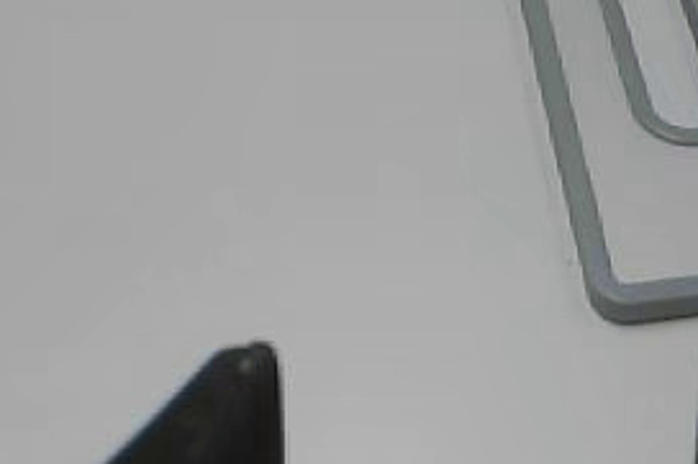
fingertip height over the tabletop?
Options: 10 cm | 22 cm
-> 22 cm
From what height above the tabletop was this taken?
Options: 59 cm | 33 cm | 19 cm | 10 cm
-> 33 cm
